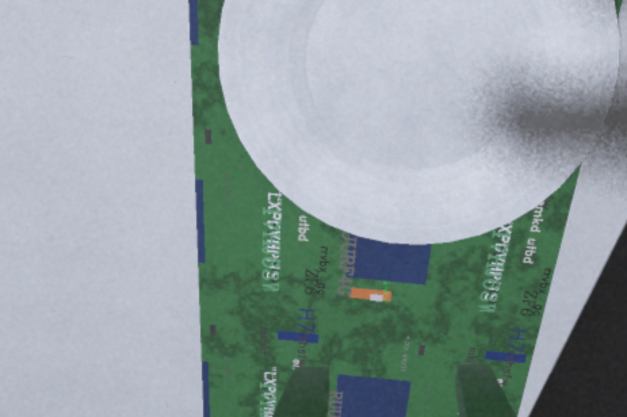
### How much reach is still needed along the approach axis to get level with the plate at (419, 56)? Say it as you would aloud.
Thirty-one centimetres

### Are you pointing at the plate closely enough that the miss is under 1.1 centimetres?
No

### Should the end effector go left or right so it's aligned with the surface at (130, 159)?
Left

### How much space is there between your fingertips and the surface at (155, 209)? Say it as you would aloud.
Thirty-eight centimetres

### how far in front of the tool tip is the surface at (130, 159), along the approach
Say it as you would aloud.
Thirty-three centimetres

